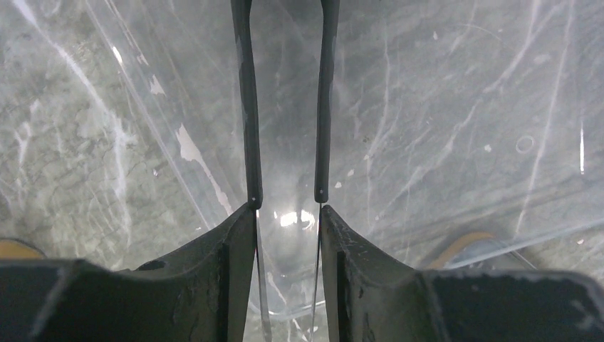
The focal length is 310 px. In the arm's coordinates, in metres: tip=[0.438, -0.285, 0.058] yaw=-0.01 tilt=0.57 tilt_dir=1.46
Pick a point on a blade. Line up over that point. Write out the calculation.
Blade: at (265, 318)
Going straight down, the gripper lands at: (287, 180)
Offset right in the image ≈ -0.017 m
Offset up in the image ≈ -0.112 m
Image right, in the arm's axes = (cos(yaw), sin(yaw)) = (cos(-0.01), sin(-0.01)) = (1.000, -0.010)
Image up, in the arm's axes = (-sin(yaw), cos(yaw)) = (0.010, 1.000)
Move = offset right × image right + offset up × image up = -0.017 × (1.000, -0.010) + (-0.112) × (0.010, 1.000) = (-0.018, -0.112) m
New position = tip + move = (0.438, -0.285) + (-0.018, -0.112) = (0.420, -0.397) m
Distance to move = √((-0.018)² + (-0.112)²) = 0.113 m
Lined up before moving (within 0.02 m)? 0.113 ≥ 0.02, so no
